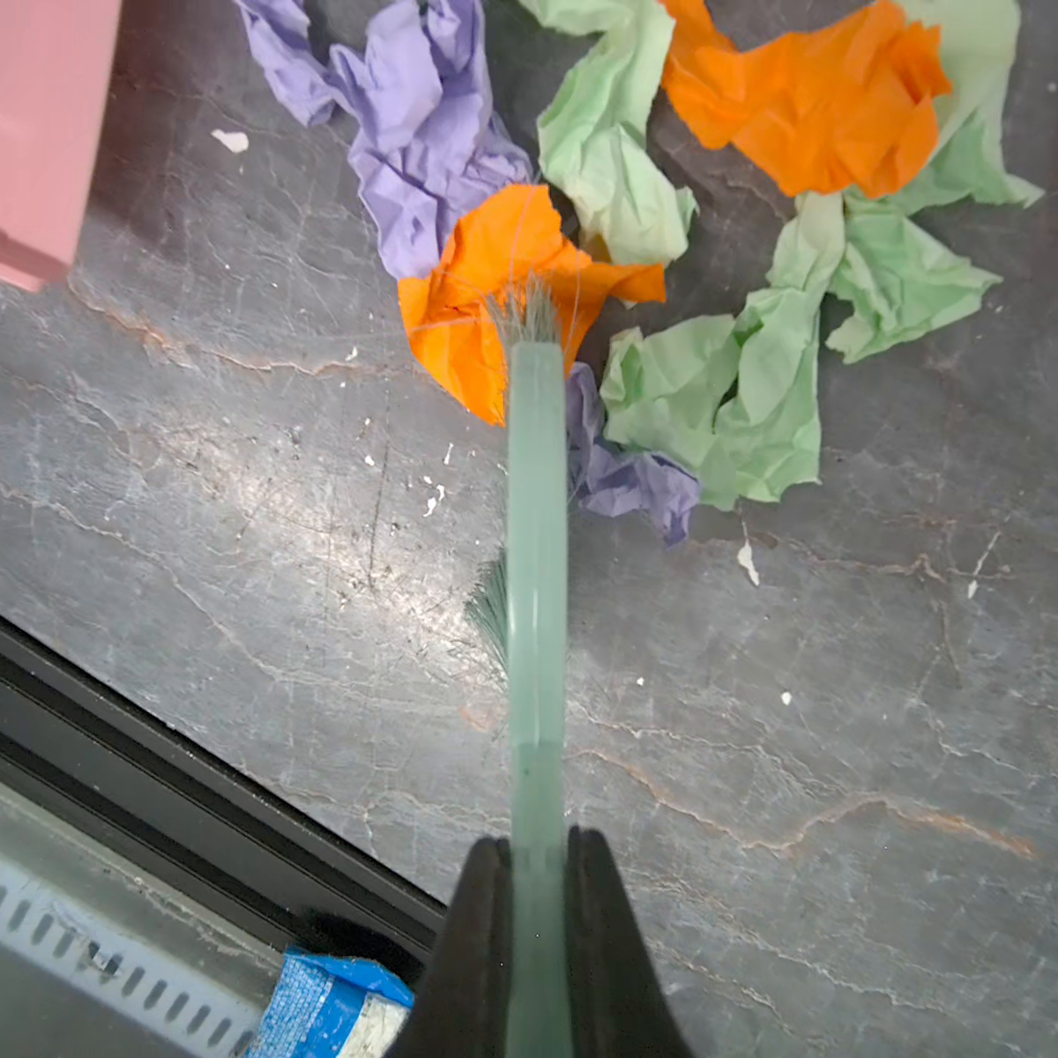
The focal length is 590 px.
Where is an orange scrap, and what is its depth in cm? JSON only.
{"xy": [820, 100], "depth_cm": 16.4}
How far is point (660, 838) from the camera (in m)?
0.25
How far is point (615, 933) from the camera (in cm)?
7.0
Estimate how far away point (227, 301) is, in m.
0.20
